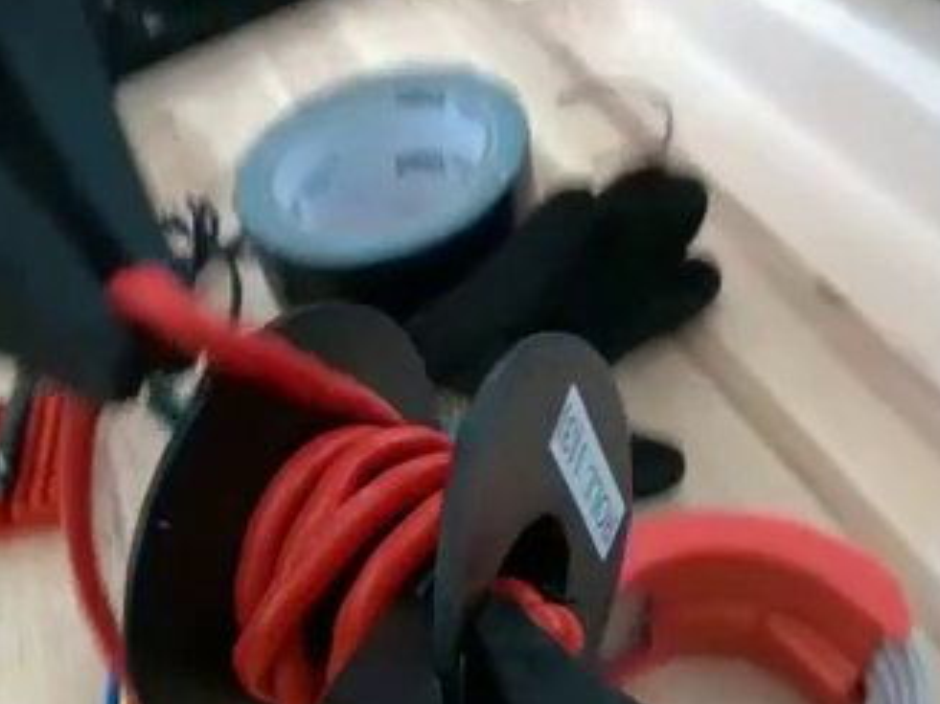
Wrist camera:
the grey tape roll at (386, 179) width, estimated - 4.0 in
